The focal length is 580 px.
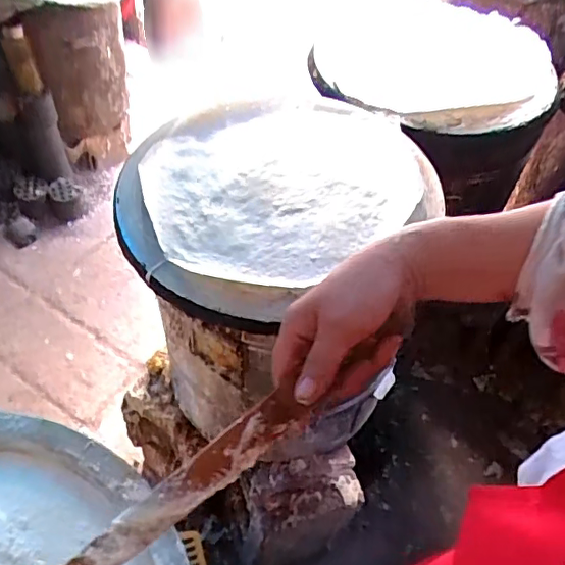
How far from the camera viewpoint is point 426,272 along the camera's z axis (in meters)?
0.404

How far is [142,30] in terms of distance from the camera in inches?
86.04

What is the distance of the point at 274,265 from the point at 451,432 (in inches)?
35.21

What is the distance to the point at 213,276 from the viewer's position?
586 mm

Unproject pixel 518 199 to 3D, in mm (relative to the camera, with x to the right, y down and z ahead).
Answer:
(430, -152, 1048)

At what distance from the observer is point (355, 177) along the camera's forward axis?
65.2cm

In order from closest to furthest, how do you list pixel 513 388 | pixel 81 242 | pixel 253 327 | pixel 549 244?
pixel 549 244 < pixel 253 327 < pixel 513 388 < pixel 81 242

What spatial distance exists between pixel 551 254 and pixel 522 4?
0.787 m

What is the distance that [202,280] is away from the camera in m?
0.583

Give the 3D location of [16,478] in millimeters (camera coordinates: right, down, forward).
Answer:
(-291, 215, 629)

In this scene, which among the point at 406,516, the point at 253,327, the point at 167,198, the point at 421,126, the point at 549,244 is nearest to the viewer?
the point at 549,244

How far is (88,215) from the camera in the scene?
1.604 meters

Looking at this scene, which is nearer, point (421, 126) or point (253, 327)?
point (253, 327)

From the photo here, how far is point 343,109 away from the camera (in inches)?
29.52

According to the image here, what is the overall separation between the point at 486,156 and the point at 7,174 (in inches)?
57.50

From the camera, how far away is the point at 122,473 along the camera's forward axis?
0.615 meters

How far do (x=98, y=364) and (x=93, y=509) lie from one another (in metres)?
0.825

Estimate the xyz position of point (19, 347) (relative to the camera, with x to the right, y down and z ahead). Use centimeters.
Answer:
(-66.7, 16.4, 145.9)

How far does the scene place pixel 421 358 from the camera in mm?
1332

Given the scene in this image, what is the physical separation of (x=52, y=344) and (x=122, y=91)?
30.84 inches

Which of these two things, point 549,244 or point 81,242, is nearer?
point 549,244

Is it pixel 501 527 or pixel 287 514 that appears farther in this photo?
pixel 287 514

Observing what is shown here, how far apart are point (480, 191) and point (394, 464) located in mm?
688
